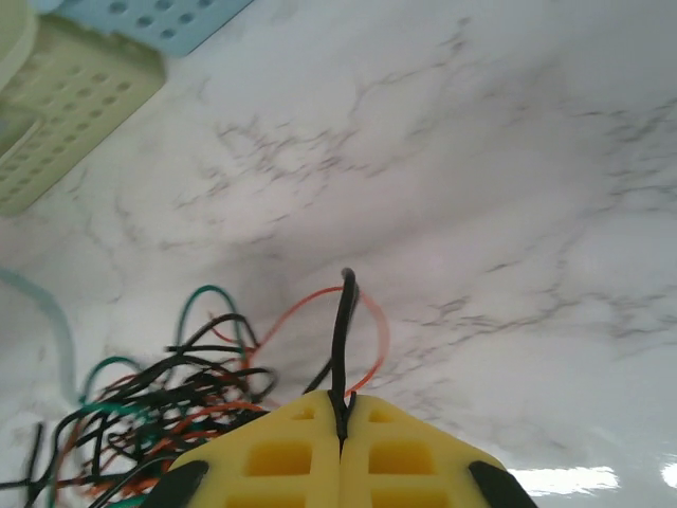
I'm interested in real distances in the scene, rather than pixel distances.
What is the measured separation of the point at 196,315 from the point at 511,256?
18.5cm

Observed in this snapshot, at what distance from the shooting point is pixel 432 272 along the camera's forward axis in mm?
192

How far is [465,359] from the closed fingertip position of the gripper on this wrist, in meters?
0.11

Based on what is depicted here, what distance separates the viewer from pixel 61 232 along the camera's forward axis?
319 mm

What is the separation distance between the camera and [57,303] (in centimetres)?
32.4

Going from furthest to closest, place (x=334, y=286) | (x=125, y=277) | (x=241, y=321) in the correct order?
(x=125, y=277)
(x=241, y=321)
(x=334, y=286)

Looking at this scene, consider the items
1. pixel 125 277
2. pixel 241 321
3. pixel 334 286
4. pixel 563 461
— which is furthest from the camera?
pixel 125 277

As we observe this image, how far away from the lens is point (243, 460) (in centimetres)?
6.6

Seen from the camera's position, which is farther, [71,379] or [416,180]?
[71,379]

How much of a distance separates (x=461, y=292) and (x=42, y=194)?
0.33m

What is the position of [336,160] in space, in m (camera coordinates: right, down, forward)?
(-0.001, -0.049, 0.213)

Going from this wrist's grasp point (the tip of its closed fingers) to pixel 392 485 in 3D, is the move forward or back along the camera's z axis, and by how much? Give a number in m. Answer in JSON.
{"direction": "back", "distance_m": 0.035}

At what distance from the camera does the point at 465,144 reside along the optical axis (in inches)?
7.24

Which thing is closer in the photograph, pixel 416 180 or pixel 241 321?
pixel 416 180

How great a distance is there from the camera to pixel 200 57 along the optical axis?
0.828ft

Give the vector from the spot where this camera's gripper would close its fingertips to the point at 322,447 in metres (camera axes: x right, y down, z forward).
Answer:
(-0.003, -0.005, -0.025)

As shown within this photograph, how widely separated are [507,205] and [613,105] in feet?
0.17

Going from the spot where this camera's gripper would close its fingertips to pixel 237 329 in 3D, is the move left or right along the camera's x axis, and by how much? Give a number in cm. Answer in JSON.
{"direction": "left", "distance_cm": 5.9}

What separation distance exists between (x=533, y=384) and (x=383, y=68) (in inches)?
6.25

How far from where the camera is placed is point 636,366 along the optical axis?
6.20 inches

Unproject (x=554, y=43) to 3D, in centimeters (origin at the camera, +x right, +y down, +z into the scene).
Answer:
(8.8, -8.6, 16.8)

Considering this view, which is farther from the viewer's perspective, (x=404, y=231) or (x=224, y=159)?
(x=224, y=159)

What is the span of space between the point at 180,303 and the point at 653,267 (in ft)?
0.81

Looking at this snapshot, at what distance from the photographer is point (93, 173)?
0.30 meters

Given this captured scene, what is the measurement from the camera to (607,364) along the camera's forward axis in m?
0.16

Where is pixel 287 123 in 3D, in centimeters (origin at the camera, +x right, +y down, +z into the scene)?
(-2.8, -7.2, 22.5)

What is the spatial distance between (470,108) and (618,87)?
0.06 m
